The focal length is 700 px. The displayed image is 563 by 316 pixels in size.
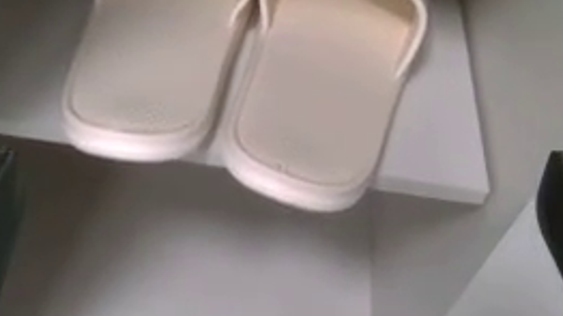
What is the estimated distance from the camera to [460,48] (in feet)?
1.285

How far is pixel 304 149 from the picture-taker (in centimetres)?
31.9

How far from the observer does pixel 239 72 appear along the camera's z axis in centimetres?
33.9

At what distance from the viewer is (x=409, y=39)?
36.4 centimetres

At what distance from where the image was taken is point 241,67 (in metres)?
0.341

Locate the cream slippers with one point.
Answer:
[316,78]

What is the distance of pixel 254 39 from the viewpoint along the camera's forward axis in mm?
348
